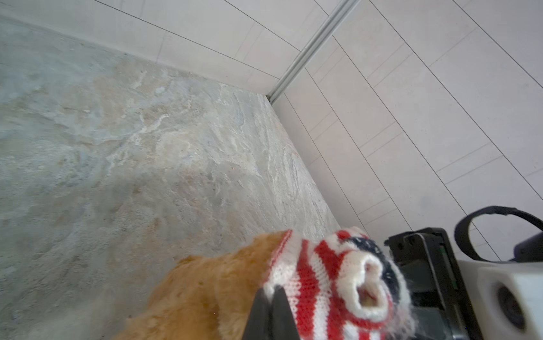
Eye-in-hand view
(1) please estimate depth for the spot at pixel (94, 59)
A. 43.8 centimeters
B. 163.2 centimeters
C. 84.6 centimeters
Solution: A
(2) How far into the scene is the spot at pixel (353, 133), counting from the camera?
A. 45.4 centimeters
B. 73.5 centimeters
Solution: B
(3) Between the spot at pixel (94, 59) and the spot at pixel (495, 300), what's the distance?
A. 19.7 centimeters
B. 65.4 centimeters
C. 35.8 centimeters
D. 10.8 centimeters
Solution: B
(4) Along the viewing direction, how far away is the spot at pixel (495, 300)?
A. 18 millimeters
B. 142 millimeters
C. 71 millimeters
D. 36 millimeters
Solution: B
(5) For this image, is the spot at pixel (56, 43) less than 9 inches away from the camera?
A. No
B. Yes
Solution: A
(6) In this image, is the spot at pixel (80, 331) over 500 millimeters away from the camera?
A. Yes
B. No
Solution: B
